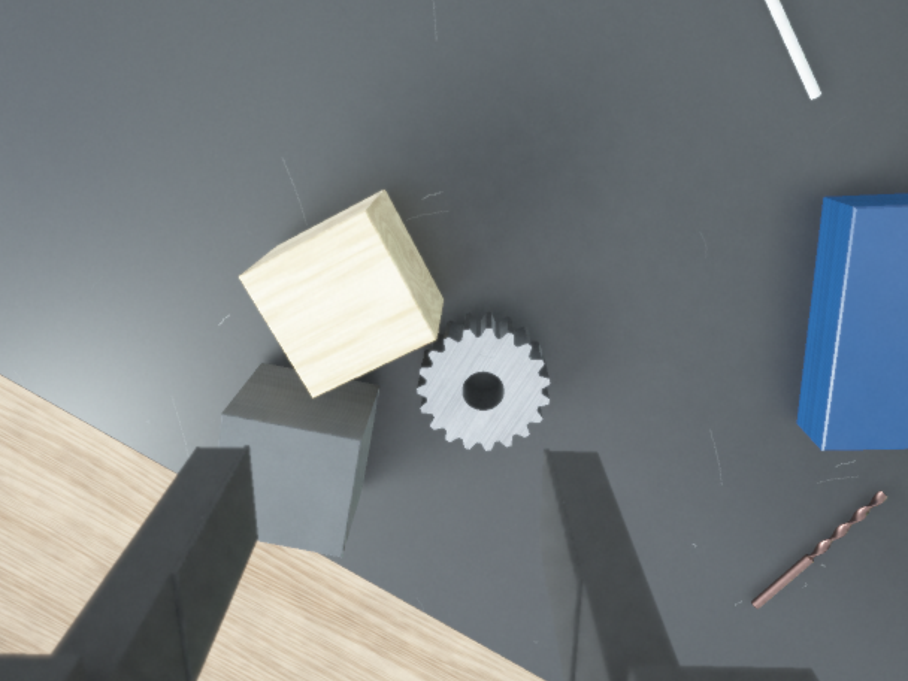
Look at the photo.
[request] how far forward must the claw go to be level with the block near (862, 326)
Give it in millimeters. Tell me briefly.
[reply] The block near (862, 326) is 101 mm ahead.
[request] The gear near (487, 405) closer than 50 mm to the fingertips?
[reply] No
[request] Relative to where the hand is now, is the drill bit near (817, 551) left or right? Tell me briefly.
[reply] The drill bit near (817, 551)? right.
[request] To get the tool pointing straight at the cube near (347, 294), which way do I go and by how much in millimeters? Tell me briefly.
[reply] Go 21 mm left and 14 mm up.
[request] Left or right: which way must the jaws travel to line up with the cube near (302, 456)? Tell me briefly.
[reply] Easy: left.
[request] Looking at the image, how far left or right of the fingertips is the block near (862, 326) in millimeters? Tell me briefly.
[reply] 137 mm right to line up with the block near (862, 326).
